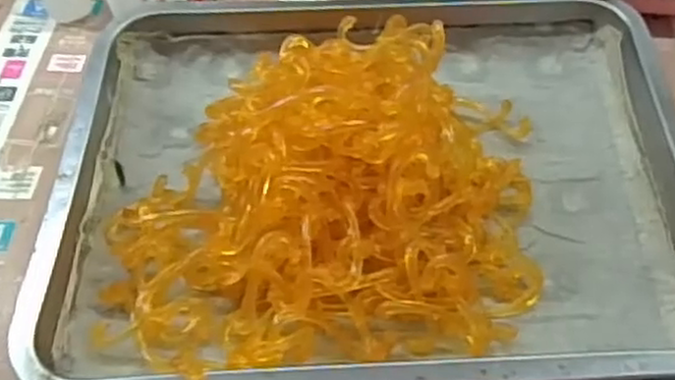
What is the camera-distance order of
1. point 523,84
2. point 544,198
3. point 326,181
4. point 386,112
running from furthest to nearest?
point 523,84
point 544,198
point 326,181
point 386,112

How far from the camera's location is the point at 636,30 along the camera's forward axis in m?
0.43

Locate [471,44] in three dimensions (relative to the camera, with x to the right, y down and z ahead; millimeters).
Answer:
(90, -98, 468)

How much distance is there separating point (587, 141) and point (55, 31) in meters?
0.37

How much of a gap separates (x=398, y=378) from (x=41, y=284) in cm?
17.6

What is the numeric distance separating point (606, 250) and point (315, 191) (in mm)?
163

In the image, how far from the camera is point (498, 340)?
14.13 inches

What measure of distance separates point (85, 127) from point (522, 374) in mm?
267

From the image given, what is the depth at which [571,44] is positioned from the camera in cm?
46.3

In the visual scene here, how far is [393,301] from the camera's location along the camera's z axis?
0.35 meters

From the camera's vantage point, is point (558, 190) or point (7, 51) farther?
point (7, 51)

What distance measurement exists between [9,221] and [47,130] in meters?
0.07

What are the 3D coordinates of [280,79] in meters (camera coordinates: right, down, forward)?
(-0.029, -0.058, 0.372)

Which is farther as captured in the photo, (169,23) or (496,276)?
(169,23)

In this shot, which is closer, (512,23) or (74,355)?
(74,355)

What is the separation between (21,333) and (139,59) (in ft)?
0.64

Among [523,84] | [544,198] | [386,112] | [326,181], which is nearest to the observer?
[386,112]

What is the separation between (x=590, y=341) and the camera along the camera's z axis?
1.174ft

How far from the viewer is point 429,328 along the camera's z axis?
14.20 inches

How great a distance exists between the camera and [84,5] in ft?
1.70

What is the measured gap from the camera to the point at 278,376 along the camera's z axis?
32.2 centimetres

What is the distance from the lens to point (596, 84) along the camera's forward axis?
1.460ft

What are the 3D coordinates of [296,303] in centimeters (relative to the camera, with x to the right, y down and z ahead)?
(-1.9, 5.4, 34.8)
